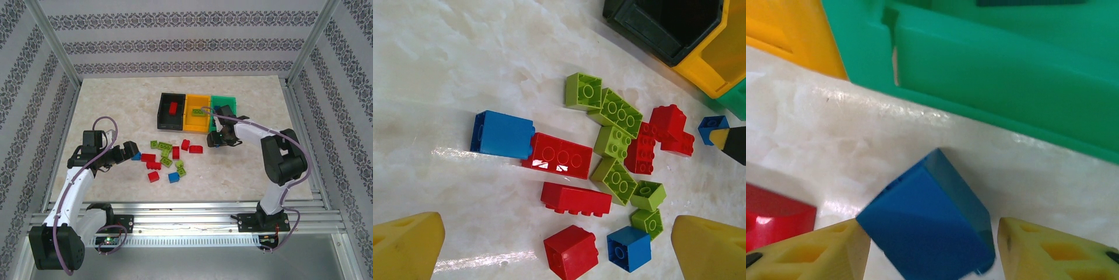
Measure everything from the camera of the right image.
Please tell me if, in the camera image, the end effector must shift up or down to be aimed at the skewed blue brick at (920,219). Up.
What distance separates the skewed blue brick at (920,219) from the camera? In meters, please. About 0.075 metres.
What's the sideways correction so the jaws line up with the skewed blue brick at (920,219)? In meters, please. 0.005 metres left.
